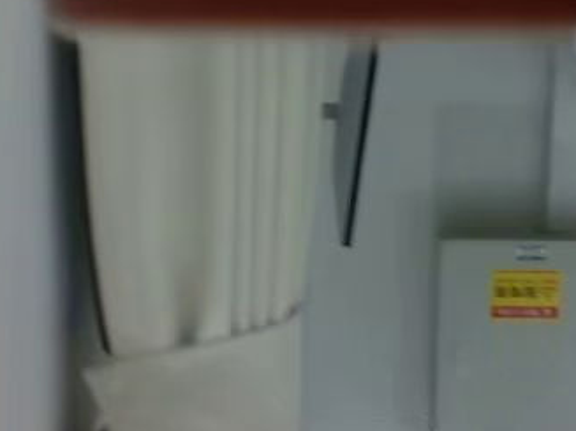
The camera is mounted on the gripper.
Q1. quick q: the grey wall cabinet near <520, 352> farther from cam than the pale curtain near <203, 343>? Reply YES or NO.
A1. YES

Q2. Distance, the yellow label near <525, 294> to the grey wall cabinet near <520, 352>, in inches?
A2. roughly 6.3 in

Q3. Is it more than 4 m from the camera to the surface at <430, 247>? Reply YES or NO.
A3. NO

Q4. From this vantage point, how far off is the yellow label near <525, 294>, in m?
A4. roughly 2.858 m

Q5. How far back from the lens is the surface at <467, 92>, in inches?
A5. roughly 112.7 in

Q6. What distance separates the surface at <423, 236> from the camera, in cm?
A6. roughly 292.8 cm

